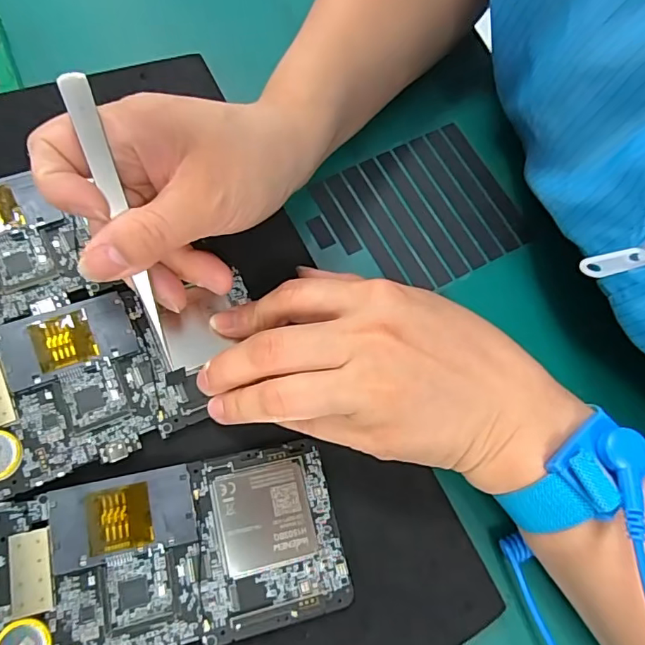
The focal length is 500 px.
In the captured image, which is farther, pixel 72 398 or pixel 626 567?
pixel 72 398

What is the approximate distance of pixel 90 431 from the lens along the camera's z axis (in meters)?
0.21

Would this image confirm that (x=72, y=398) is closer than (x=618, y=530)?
No

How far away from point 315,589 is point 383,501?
0.05m

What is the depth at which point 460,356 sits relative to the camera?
209 millimetres

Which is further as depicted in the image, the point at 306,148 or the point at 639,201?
the point at 306,148

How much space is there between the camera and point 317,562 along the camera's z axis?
0.724ft

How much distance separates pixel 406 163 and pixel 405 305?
0.14 metres

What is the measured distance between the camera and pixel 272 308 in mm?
229

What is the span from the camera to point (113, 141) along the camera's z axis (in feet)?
0.62

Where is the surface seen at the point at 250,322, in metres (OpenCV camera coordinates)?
(-0.035, 0.000, 0.238)

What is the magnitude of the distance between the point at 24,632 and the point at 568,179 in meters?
0.29

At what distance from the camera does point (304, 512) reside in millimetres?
225

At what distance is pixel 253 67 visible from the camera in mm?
568

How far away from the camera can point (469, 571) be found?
24.1 cm

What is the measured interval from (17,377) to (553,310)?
28.2cm

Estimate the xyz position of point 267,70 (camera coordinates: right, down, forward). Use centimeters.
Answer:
(-6.5, -29.1, 57.8)

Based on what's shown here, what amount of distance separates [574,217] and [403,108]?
0.14 m

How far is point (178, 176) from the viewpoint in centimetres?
19.9

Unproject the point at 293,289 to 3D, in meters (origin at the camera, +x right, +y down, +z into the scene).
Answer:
(-0.014, -0.015, 0.226)

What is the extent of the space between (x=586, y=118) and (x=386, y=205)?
0.11 metres
